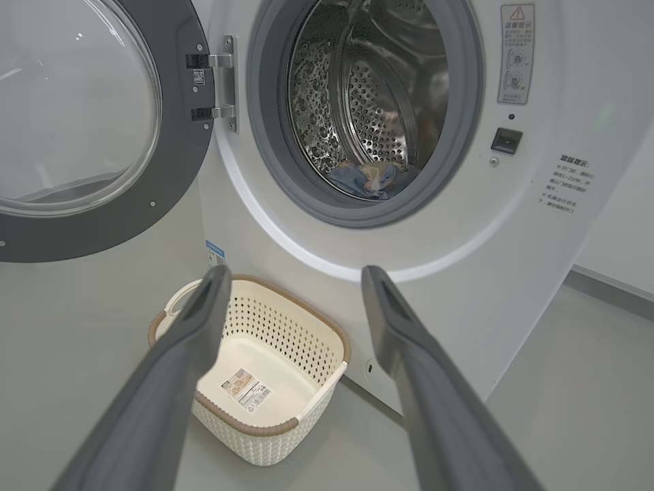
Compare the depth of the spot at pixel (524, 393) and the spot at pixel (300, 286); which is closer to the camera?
the spot at pixel (300, 286)
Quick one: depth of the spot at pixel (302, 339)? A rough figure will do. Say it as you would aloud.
fifty-seven centimetres
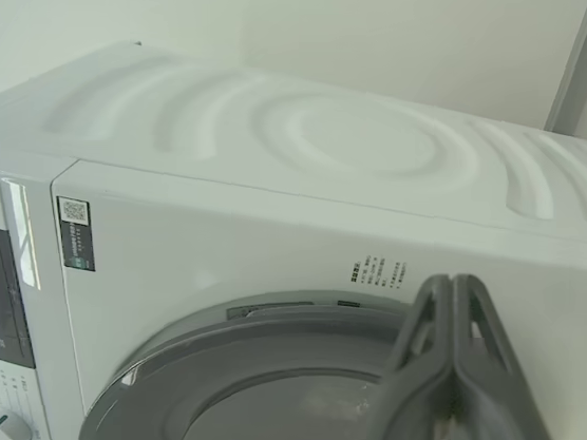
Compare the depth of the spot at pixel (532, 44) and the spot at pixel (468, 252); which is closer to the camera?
the spot at pixel (468, 252)
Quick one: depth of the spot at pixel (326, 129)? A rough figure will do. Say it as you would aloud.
fifty-two centimetres
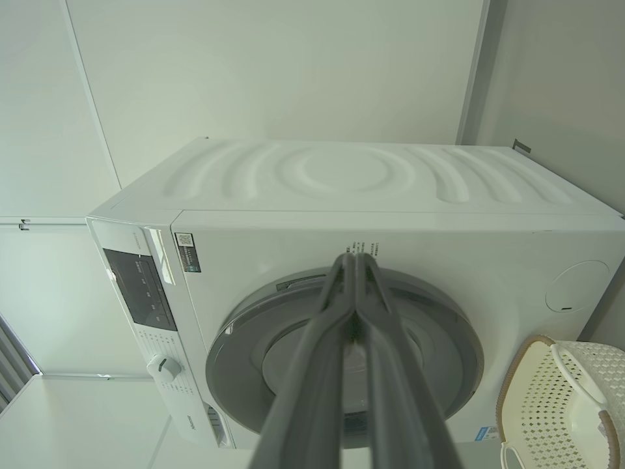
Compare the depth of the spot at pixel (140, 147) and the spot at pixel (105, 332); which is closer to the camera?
the spot at pixel (140, 147)
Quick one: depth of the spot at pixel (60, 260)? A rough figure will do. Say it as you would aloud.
one hundred eighteen centimetres
